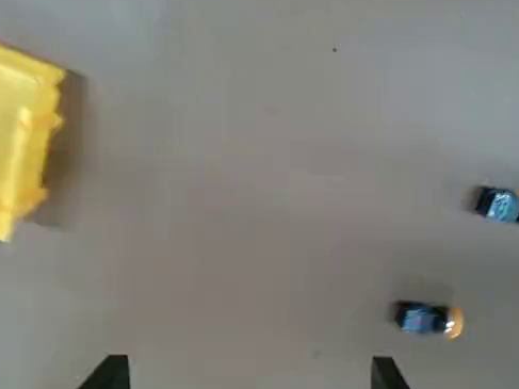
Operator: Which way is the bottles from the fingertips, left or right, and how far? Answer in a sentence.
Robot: The lateral shift required before the jaws line up with the bottles is 204 millimeters right.
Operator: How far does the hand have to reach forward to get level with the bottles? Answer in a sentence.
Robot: Projected onto the approach axis, the distance from the fingertips to the bottles comes to 376 millimeters.
